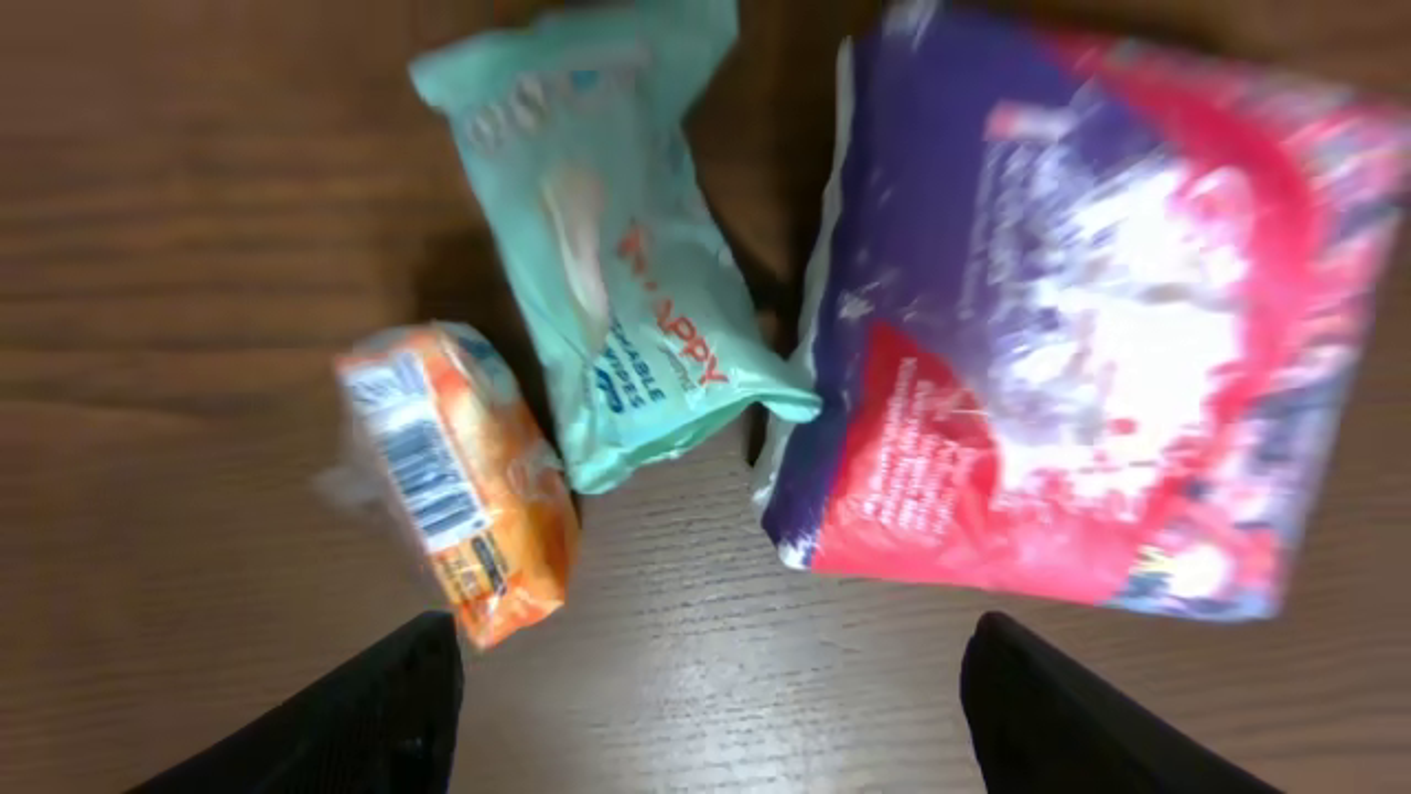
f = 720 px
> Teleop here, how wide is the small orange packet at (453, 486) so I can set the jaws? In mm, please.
Somewhere near 40 millimetres.
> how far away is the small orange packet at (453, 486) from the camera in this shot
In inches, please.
Somewhere near 6.5 inches.
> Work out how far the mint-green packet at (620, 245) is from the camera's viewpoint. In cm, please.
About 16.6 centimetres.
